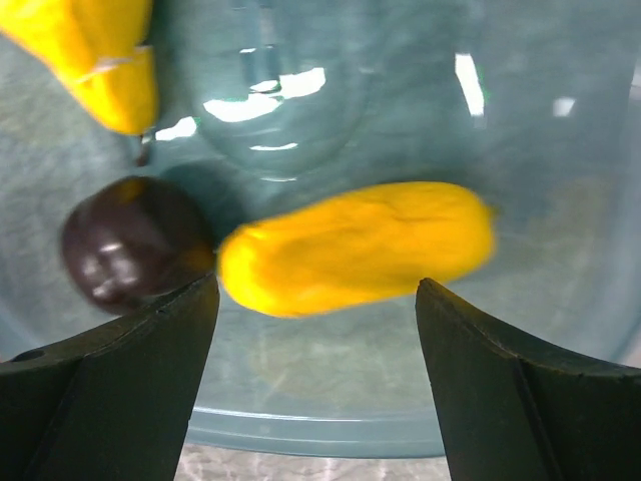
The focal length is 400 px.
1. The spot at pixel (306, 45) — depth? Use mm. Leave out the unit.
172
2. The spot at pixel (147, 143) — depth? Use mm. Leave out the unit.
206
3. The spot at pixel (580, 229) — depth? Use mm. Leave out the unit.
176
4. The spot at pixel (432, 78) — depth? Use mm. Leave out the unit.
166
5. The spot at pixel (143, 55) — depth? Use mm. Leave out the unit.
170
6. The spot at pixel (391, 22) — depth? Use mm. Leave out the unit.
162
